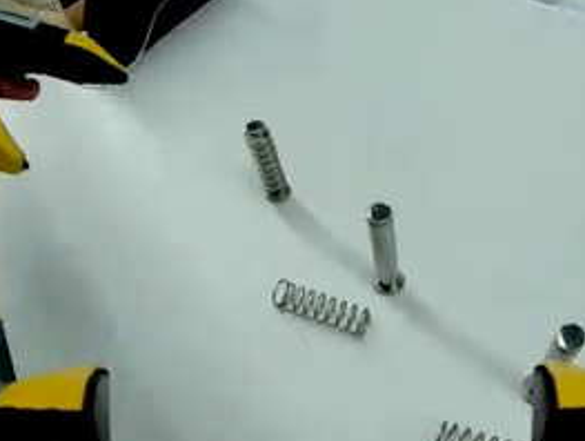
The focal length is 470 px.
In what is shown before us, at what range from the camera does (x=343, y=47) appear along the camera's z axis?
427 mm

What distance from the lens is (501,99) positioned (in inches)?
12.82

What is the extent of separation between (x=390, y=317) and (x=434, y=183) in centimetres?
9.9

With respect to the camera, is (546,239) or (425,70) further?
(425,70)

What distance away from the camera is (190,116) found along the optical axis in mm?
406

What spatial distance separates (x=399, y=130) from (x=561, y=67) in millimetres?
162

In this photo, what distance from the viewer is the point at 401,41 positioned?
0.41 m

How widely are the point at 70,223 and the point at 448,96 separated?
31.5cm

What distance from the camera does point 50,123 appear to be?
0.47m

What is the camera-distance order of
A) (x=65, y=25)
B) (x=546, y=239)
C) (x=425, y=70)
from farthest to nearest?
(x=65, y=25), (x=425, y=70), (x=546, y=239)

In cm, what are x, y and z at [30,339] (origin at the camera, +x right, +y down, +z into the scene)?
(-17.6, 8.5, 27.4)

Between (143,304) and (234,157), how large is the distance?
0.13 m

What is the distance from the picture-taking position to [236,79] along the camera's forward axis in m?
0.43

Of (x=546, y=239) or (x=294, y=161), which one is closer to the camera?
(x=546, y=239)

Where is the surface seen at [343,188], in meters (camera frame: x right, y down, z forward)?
(0.033, -0.021, 0.304)

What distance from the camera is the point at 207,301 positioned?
0.27m

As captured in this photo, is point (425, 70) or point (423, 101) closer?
point (423, 101)

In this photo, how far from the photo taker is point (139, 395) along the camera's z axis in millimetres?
234

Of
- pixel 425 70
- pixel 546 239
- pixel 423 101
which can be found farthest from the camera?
pixel 425 70

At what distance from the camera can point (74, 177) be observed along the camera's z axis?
38.7 cm

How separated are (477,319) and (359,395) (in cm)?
6.9

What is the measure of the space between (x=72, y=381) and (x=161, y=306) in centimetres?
16.9

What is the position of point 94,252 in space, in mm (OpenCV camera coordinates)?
(-142, 26, 316)
